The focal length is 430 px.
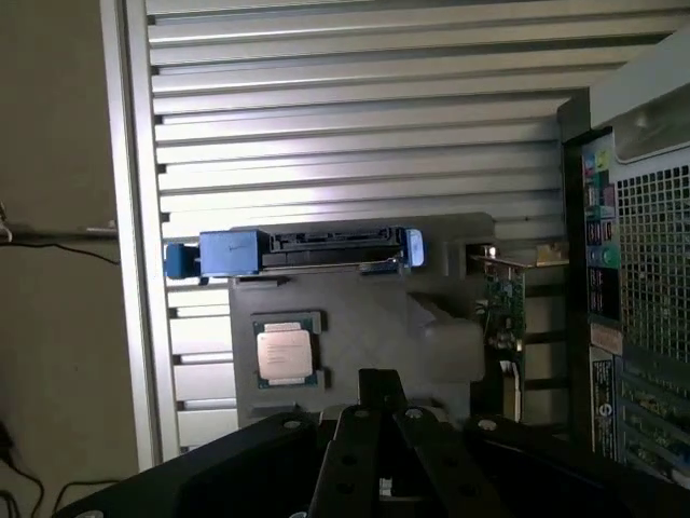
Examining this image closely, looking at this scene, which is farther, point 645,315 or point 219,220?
point 219,220

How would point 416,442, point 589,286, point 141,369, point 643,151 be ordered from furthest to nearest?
point 141,369
point 589,286
point 643,151
point 416,442

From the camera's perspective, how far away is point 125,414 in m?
1.217

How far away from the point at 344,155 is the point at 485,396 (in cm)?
21.3

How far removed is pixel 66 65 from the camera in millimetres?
1187

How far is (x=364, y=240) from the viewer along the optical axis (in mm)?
195

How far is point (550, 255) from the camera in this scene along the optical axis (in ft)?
0.730

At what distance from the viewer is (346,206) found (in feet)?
1.148

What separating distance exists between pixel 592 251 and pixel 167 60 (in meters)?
0.371

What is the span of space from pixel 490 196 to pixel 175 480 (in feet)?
1.056

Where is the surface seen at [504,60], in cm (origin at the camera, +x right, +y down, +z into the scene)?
(12.9, -16.4, 34.0)

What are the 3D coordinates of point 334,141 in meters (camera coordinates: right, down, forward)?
(-0.008, -0.100, 0.347)

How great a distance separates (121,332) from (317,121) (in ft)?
3.616

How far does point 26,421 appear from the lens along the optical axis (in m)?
1.231

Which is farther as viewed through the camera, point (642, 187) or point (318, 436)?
point (642, 187)

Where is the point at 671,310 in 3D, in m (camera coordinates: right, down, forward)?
(0.192, 0.027, 0.247)

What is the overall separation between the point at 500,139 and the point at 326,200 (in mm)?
151

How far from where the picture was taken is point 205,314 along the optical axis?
354 mm

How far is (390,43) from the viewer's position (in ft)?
1.120

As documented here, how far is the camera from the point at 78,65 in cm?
118.6

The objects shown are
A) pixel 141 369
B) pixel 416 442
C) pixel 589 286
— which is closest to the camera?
pixel 416 442

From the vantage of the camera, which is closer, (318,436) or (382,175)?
(318,436)

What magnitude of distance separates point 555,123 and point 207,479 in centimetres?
36.1
